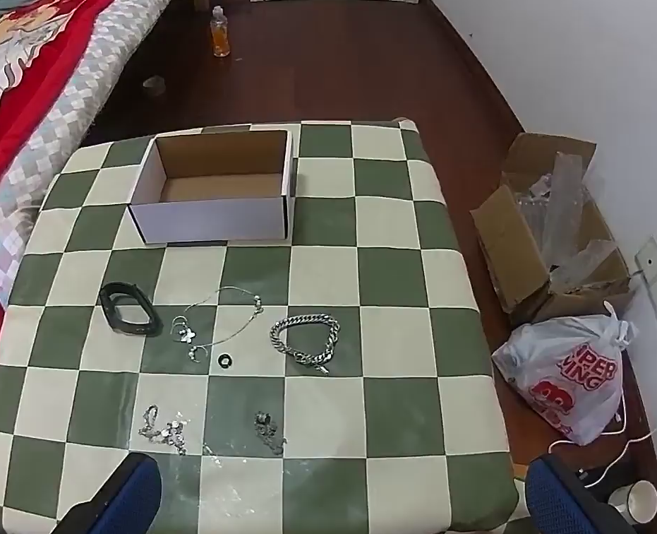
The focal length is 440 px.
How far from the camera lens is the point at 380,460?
363mm

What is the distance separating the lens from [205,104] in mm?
1441

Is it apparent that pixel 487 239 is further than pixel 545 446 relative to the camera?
Yes

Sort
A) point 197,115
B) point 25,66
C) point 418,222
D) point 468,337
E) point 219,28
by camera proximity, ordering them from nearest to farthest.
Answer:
point 468,337, point 418,222, point 25,66, point 197,115, point 219,28

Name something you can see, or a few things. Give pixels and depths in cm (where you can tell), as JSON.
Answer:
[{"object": "black wristband", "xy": [127, 309], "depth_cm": 44.7}, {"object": "small black ring", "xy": [224, 361]}, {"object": "cardboard carton", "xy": [552, 227], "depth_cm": 95.8}, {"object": "plastic bag", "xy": [573, 375], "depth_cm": 70.0}, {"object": "thin silver necklace", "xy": [219, 322]}, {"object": "chunky silver chain bracelet", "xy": [305, 340]}]

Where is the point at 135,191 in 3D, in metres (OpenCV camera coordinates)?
(-0.217, -0.090, 0.455)

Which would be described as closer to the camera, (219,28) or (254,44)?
(219,28)

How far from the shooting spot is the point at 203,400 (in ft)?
1.283

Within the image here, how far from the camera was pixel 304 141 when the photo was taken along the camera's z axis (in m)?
0.618

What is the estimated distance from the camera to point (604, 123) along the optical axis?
0.887m

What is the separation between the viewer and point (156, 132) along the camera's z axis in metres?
1.341

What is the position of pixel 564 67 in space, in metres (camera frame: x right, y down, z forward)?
(0.654, -0.597, 1.021)

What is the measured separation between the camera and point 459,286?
48.0 cm

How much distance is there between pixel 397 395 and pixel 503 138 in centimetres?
127.8

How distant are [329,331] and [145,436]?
0.212m

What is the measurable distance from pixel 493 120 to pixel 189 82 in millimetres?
1148

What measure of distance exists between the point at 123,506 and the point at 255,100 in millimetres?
1533

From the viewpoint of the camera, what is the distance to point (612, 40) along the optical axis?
2.588 feet
